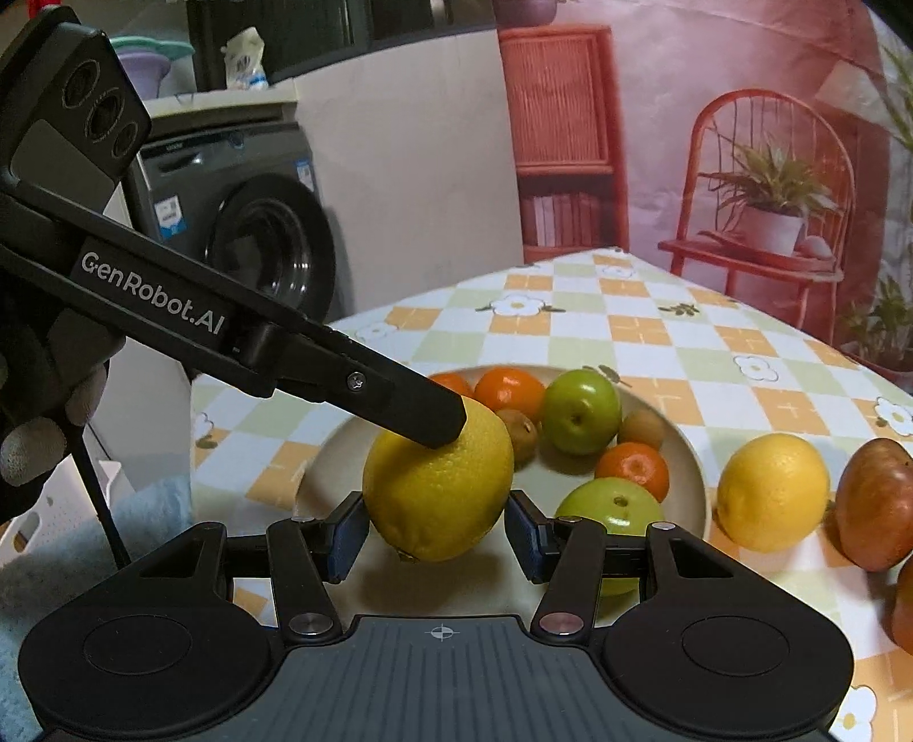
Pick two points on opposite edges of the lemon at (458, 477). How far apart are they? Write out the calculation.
Real size ≈ 4.9 cm
Opposite edges: (369, 515), (513, 454)
Size in the image = √((513 − 369)² + (515 − 454)²) = 156 px
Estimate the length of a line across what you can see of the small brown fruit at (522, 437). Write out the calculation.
Real size ≈ 2.8 cm
Opposite edges: (512, 410), (530, 459)
Size in the image = √((530 − 512)² + (459 − 410)²) = 52 px
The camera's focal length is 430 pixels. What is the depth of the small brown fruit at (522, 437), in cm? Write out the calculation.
Distance = focal length × real size / size in the image = 430 × 2.8 / 52 = 23.2 cm
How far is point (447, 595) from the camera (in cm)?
16.9
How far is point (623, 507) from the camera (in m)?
0.14
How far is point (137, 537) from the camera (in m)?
0.23
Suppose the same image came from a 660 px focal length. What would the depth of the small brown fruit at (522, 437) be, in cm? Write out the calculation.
Distance = focal length × real size / size in the image = 660 × 2.8 / 52 = 35.5 cm
